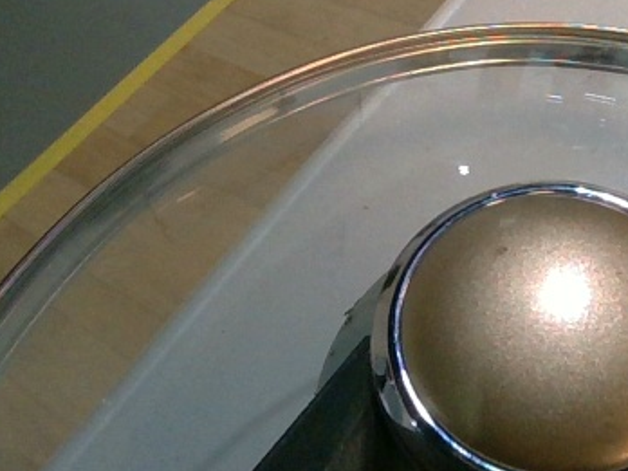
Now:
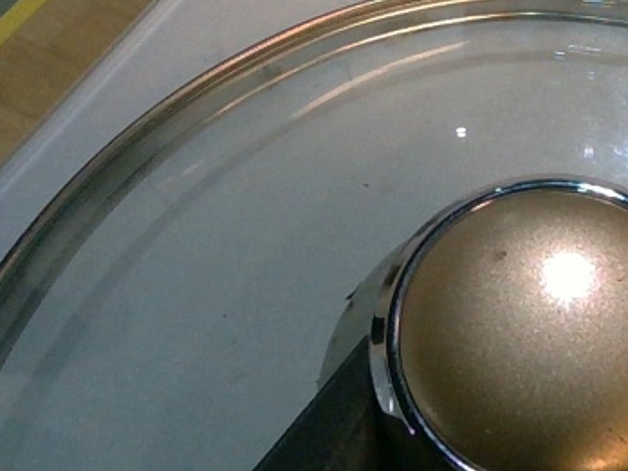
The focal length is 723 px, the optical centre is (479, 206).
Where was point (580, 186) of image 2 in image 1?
moved
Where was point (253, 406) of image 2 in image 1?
out of view
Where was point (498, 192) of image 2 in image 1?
moved
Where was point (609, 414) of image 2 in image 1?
moved
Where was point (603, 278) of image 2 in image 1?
moved
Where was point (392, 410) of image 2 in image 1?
on the gripper
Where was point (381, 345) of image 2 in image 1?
on the gripper
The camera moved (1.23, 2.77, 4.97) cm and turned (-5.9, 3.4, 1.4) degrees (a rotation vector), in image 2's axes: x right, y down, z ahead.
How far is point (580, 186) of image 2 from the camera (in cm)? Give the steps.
Match in image 1: it moved, so can't triangulate
Estimated depth ≈ 9.4 cm
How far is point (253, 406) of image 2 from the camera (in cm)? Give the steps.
Match in image 1: out of view, so can't triangulate
Estimated depth ≈ 16.1 cm
